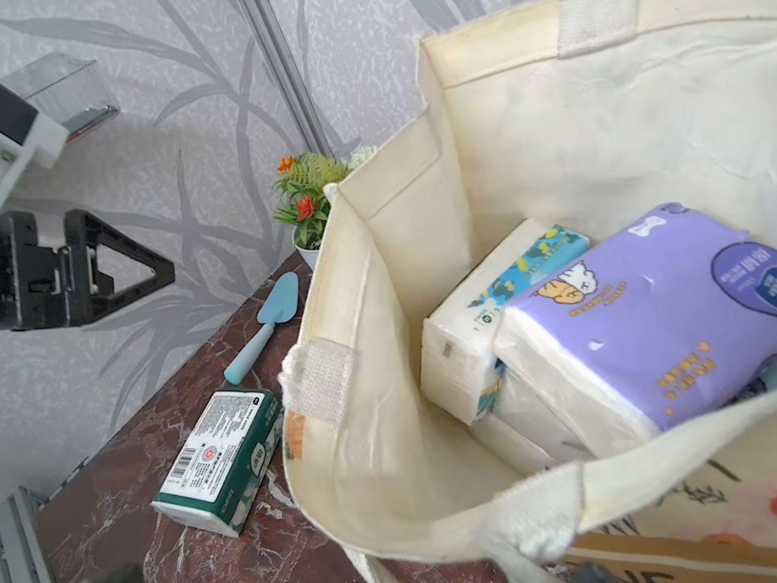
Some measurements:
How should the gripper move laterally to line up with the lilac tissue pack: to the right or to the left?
Right.

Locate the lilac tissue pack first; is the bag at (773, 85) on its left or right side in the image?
Right.

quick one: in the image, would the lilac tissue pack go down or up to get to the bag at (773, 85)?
Up.

